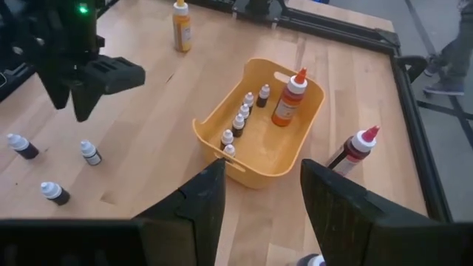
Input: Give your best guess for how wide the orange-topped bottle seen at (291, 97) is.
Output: My estimate is 3.1 centimetres.
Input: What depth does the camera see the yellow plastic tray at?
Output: Roughly 40.5 centimetres from the viewpoint.
